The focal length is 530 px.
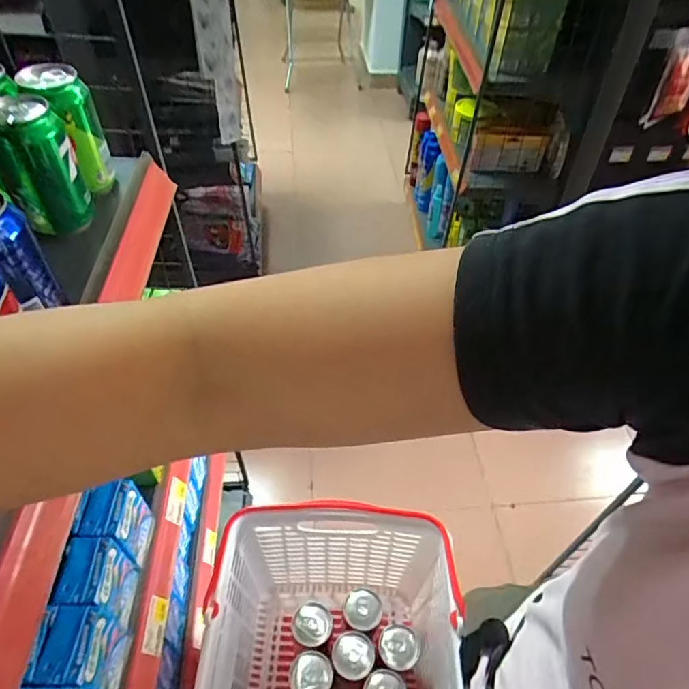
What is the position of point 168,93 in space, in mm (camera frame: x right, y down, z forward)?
(-623, -889, 1889)

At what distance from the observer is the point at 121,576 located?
1.872 feet

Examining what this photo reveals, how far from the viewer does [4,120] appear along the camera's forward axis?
459 mm

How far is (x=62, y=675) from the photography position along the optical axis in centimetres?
47.0

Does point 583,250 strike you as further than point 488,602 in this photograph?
No

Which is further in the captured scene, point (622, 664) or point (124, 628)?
point (124, 628)

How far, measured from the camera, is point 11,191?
0.491 metres

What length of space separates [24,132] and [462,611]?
676mm

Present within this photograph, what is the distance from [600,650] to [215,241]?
208.7 centimetres

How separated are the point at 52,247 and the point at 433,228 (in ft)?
6.856

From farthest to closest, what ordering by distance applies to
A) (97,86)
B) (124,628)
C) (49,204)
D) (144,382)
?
(97,86) > (124,628) > (49,204) > (144,382)

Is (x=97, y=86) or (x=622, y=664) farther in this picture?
(x=97, y=86)

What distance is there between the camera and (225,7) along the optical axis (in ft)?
4.471

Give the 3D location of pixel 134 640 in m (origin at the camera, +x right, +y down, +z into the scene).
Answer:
(-0.232, 0.327, 0.582)

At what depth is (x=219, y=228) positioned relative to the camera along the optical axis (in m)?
2.106

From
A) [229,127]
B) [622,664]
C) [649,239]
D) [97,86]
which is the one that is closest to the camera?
[649,239]

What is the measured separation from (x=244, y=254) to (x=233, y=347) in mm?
1822

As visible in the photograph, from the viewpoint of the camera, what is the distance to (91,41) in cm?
58.7

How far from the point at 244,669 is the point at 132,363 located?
70.6 cm

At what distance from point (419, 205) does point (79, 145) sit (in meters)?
1.921

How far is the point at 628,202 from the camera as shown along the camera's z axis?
0.177 m

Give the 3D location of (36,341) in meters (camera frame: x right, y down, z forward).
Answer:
(-0.103, -0.001, 0.179)

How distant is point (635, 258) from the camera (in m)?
0.170
